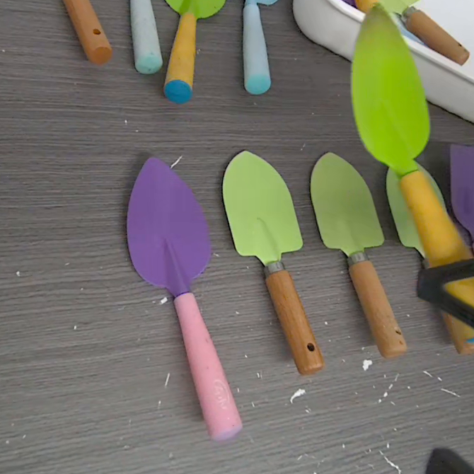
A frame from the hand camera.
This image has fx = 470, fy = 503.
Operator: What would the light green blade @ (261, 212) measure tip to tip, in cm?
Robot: 10.1
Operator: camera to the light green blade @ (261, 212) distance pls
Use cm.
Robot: 43.7
